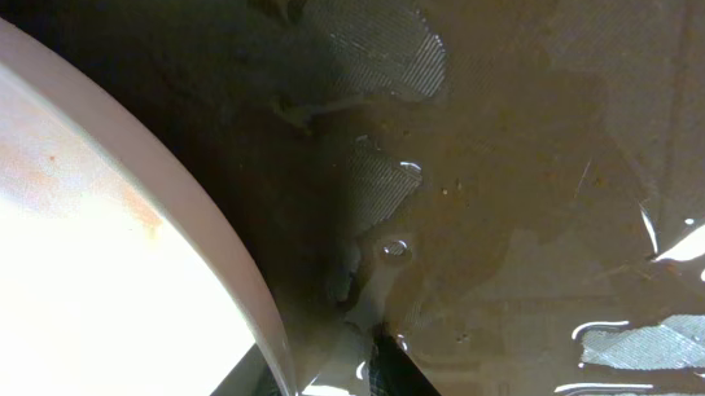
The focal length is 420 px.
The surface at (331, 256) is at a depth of 8.4 centimetres.
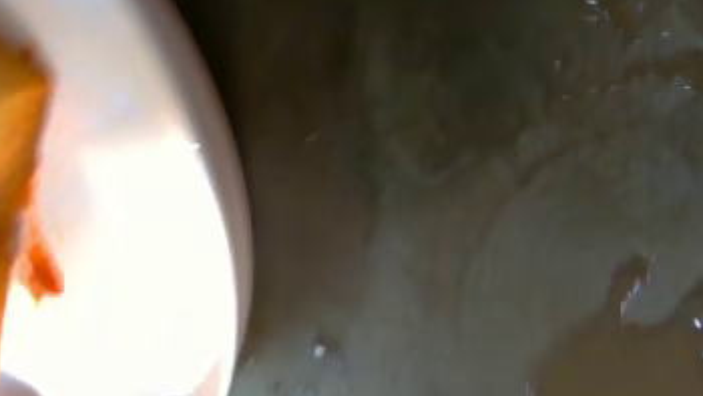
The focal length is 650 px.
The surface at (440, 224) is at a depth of 12.5 centimetres.
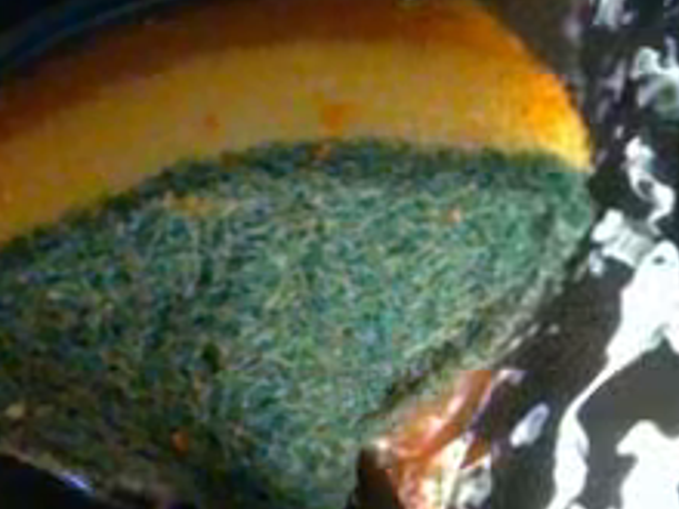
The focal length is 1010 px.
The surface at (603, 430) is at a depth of 10.8 centimetres.
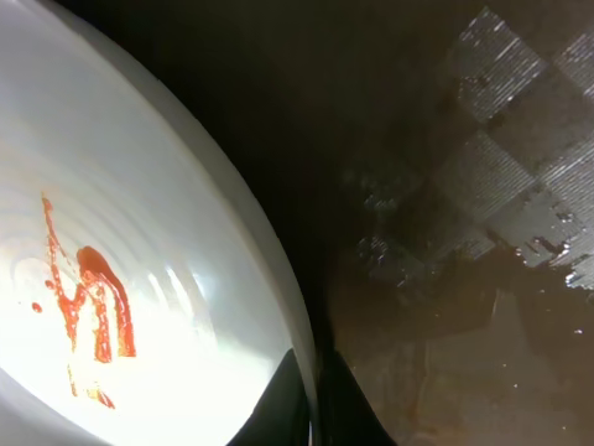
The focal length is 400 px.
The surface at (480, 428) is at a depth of 9.2 centimetres.
